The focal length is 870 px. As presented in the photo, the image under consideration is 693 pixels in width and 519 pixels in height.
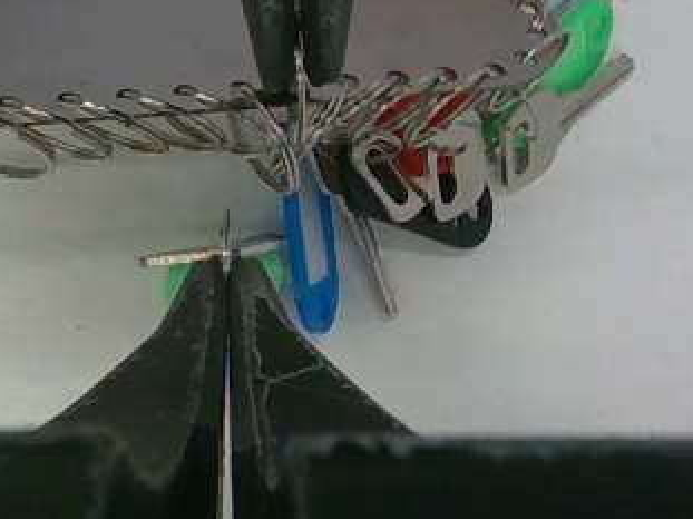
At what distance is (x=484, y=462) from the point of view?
35 millimetres

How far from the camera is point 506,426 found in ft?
0.71

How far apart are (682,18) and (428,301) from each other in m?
0.11

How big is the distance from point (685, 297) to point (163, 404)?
185 mm

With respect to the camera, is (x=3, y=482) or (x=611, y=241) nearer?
(x=3, y=482)

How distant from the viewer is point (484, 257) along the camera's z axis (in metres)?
0.22

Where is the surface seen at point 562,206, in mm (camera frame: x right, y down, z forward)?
(54, -14, 226)

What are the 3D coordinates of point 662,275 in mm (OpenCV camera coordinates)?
(80, 3, 235)

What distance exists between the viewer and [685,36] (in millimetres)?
242

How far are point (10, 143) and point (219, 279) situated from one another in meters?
0.04

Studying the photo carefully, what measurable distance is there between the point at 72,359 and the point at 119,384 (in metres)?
0.10

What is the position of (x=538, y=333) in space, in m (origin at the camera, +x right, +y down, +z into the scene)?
(0.046, 0.017, 0.222)

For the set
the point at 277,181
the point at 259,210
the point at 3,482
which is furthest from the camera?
the point at 259,210

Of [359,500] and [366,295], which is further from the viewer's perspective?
[366,295]

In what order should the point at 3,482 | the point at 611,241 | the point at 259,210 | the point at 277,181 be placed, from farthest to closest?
the point at 611,241
the point at 259,210
the point at 277,181
the point at 3,482

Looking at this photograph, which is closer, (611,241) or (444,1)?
(444,1)

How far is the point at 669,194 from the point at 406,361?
0.280ft

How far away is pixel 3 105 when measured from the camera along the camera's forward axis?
0.14 metres

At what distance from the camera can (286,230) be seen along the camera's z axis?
0.20 m

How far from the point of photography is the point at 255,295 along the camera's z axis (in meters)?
0.12

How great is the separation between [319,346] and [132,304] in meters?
0.04

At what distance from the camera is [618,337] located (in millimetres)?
230

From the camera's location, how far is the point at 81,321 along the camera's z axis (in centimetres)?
18.5
